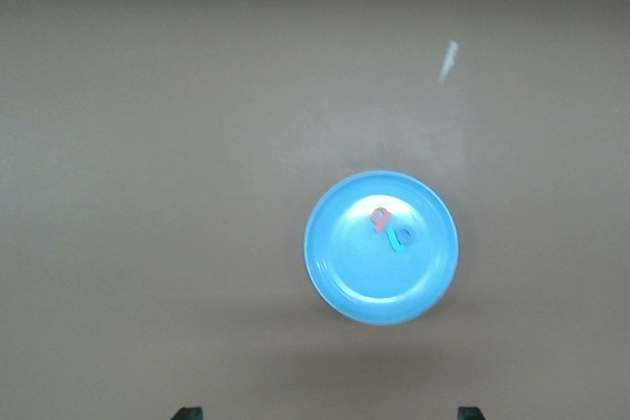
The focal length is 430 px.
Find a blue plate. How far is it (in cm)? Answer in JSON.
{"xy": [356, 282], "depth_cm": 57.3}
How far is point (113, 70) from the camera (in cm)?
56.3
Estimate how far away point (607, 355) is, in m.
0.585
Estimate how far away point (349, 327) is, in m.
0.589
